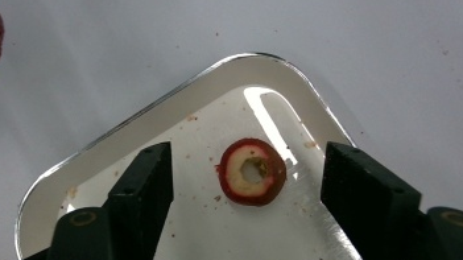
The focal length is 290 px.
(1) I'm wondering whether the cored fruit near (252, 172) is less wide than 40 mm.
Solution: Yes
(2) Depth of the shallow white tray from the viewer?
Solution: 130 mm
